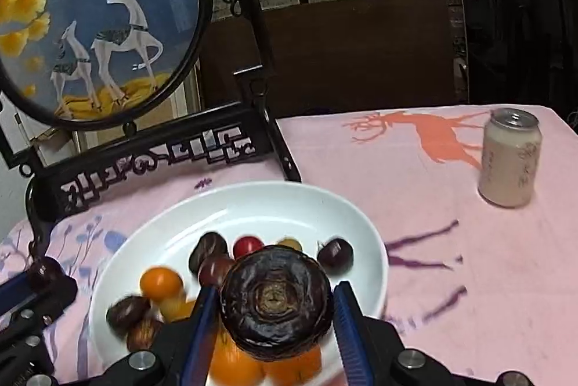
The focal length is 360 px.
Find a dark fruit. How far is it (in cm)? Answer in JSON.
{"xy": [277, 306], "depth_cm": 11.7}
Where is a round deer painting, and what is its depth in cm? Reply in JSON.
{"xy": [90, 20], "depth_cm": 35.0}
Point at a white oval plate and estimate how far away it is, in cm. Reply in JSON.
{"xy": [274, 211], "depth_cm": 37.0}
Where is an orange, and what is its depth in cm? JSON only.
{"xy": [287, 374], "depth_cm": 20.3}
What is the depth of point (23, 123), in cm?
114.9
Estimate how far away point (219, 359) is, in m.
0.214
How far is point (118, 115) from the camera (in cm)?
42.1
